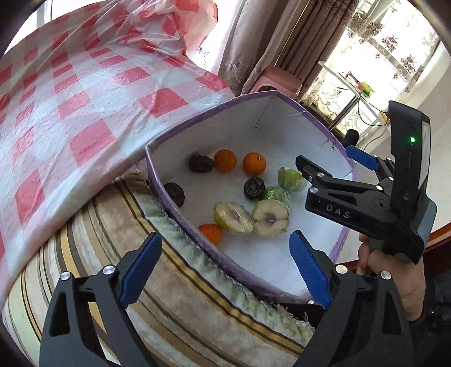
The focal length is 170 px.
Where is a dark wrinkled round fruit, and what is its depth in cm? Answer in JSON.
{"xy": [172, 189], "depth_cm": 24.9}
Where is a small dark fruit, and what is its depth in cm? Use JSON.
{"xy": [199, 163], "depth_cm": 28.8}
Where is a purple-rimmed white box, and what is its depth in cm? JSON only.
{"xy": [268, 124], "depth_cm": 38.4}
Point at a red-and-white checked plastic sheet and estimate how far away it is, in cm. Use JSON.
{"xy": [107, 77], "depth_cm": 21.3}
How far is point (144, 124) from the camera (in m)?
0.187
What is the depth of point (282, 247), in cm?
28.6
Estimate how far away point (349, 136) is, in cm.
31.7
